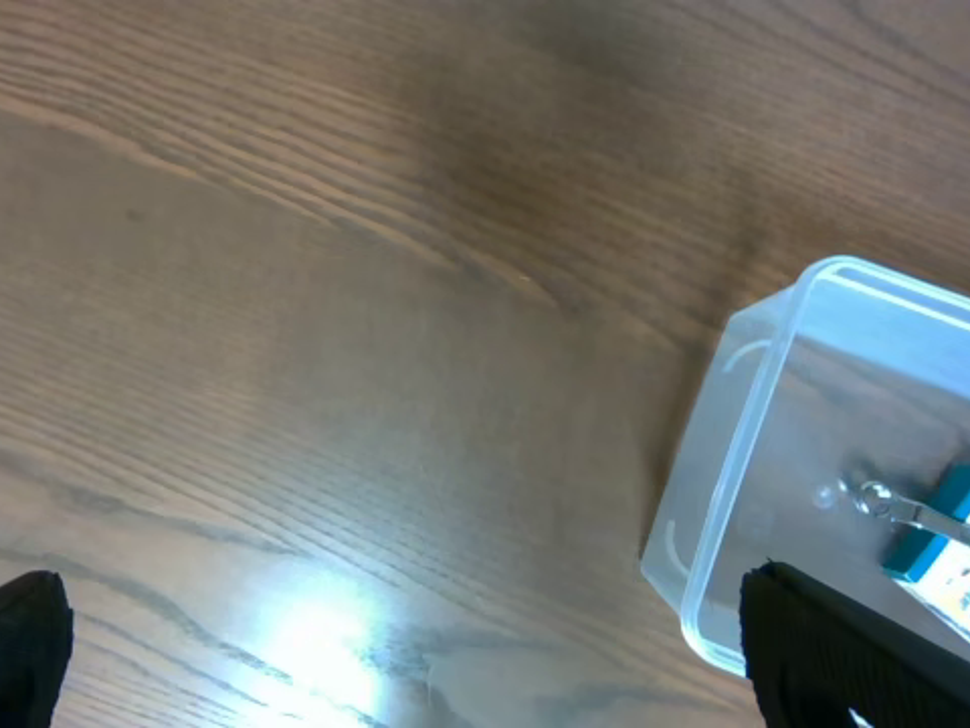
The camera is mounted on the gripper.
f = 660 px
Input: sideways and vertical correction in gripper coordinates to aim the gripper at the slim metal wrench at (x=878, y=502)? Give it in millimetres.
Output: To center the slim metal wrench at (x=878, y=502) on the tool axis, the gripper moves 257 millimetres right and 161 millimetres down.
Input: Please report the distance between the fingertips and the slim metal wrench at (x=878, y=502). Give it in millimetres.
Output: About 380 millimetres from the slim metal wrench at (x=878, y=502).
